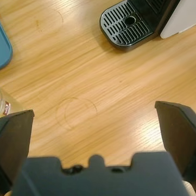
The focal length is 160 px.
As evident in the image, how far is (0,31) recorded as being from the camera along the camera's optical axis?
32.7 cm

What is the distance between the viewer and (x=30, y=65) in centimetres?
31.1

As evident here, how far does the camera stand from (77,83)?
0.30m

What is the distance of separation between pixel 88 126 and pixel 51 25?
212 millimetres

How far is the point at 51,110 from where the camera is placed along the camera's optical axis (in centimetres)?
28.7

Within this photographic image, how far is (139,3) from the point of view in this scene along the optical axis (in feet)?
1.01

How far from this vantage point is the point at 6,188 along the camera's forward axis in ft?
0.25

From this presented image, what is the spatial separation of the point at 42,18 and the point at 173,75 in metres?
0.28

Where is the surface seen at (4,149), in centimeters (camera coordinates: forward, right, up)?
(7.7, -4.7, -2.5)

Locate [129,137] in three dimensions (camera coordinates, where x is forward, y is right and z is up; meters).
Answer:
(0.279, 0.056, -0.070)

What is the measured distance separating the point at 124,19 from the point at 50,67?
162 mm

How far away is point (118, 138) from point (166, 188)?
23.8cm

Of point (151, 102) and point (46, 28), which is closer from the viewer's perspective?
point (151, 102)

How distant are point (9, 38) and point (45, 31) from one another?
7.0 centimetres

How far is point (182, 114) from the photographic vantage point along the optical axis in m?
0.09

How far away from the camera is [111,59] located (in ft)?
1.06

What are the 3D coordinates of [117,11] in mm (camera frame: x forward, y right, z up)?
(325, 35, 159)

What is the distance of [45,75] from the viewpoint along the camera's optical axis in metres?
0.31

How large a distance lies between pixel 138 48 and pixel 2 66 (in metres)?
0.26

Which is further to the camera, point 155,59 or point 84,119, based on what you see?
point 155,59

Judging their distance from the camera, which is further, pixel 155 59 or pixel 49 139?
pixel 155 59

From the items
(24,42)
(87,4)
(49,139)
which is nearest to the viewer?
(49,139)

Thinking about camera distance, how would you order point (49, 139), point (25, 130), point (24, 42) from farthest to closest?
point (24, 42) > point (49, 139) > point (25, 130)
